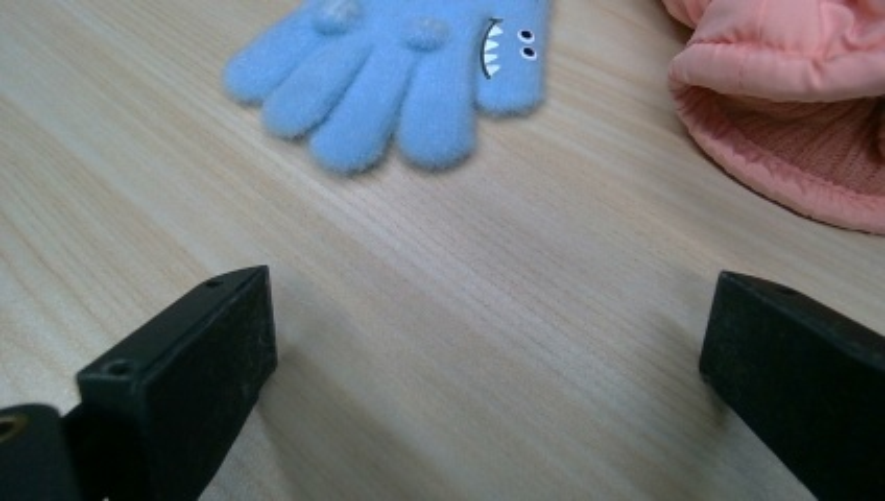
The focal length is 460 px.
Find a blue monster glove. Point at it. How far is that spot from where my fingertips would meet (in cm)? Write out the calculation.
Where the fingertips would meet: pixel (477, 276), depth ~ 11.2 cm
Blue monster glove: pixel (364, 69), depth ~ 13.3 cm
Ahead = object depth - fingertip depth = 13.3 - 11.2 = 2.1 cm
Right of the fingertips ~ -3.2 cm
Down from the fingertips ~ -5.9 cm
Straight-line distance = sqrt(ahead**2 + right**2 + down**2) = sqrt(2.1**2 + (-3.2)**2 + (-5.9)**2) = 7.0 cm
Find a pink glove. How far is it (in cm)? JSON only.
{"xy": [779, 67], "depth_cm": 9.0}
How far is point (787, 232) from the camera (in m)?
0.112
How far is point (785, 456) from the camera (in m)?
0.067
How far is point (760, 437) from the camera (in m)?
0.072
